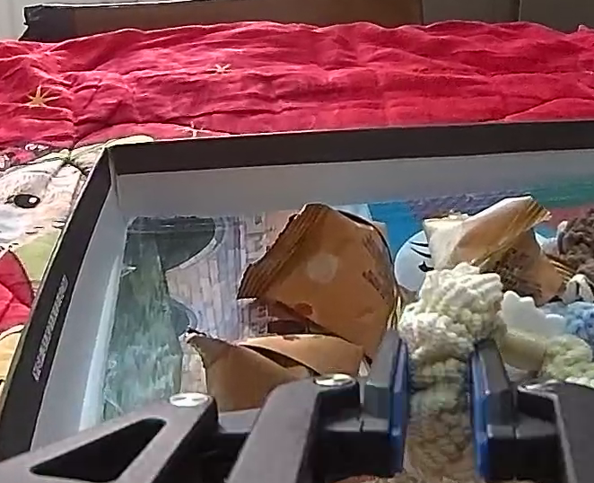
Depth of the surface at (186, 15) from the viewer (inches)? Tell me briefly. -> The surface at (186, 15) has a depth from the camera of 28.9 in.
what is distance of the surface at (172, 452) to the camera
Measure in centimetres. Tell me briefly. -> The distance between the lens and the surface at (172, 452) is 8.3 cm.
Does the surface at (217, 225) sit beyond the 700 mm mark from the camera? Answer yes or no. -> No
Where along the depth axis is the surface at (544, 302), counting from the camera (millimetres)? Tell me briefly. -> The surface at (544, 302) sits 219 mm from the camera.
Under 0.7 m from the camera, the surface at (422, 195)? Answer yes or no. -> Yes
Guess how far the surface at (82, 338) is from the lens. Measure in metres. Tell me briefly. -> The depth of the surface at (82, 338) is 0.221 m.
